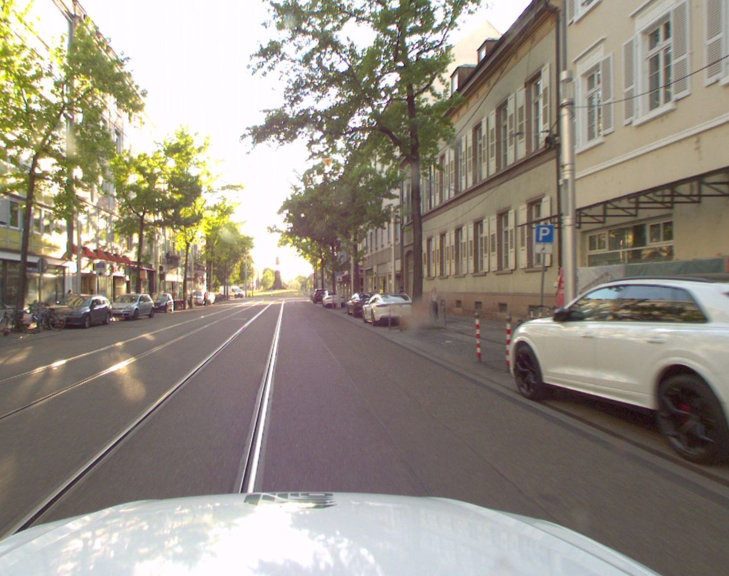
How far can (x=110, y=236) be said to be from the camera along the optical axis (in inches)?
1602

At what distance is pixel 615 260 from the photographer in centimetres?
1811

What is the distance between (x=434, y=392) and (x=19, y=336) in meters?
16.2

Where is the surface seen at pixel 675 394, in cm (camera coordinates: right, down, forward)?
(290, 101, 575)

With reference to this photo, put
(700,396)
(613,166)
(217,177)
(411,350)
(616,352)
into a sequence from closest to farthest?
(700,396) < (616,352) < (411,350) < (613,166) < (217,177)

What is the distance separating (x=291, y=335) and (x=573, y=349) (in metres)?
12.0

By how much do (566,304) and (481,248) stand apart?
64.6ft

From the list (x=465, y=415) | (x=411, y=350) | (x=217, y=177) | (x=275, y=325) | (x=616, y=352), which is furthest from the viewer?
(x=217, y=177)

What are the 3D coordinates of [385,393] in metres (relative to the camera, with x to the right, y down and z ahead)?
(0.24, 1.54, 8.20)

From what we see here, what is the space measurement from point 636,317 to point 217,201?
173ft

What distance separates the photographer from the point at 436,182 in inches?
1150

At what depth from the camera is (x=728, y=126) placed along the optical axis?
12.4 metres

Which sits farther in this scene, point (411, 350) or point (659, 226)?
point (659, 226)

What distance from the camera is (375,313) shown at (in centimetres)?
2337

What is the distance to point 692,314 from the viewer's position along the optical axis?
18.6 ft

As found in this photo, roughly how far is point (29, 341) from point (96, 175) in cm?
825

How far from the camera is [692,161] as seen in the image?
13.4m

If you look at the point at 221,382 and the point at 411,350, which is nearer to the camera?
the point at 221,382

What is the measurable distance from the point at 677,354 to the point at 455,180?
83.2 ft

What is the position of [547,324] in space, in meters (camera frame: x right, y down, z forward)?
(2.42, 0.49, 7.94)

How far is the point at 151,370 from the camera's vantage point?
32.1 ft

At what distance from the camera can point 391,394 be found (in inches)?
319
